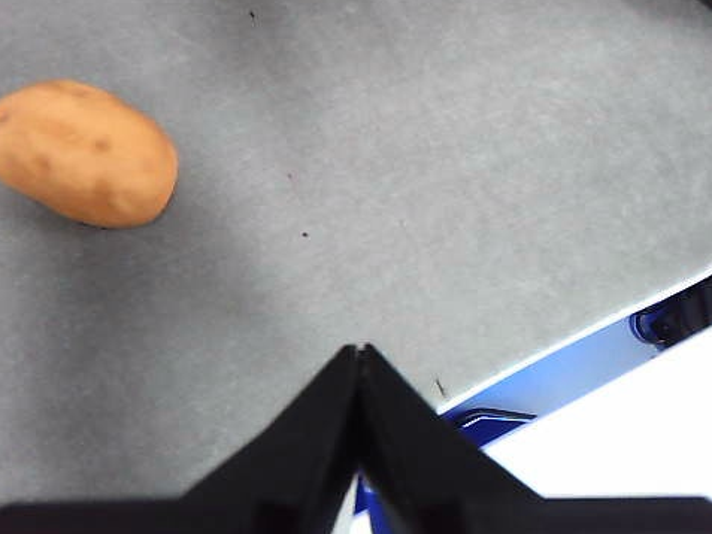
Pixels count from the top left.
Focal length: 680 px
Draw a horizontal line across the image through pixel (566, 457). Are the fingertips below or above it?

In the image, the fingertips are above pixel (566, 457).

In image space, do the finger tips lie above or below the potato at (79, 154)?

The finger tips appear below the potato at (79, 154) in the frame.

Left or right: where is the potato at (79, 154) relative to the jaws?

The lateral correction needed for the potato at (79, 154) is to the left.

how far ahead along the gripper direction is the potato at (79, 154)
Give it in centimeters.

Depth-wise, along the approach, the potato at (79, 154) lies in front of the fingers by 19.7 cm.

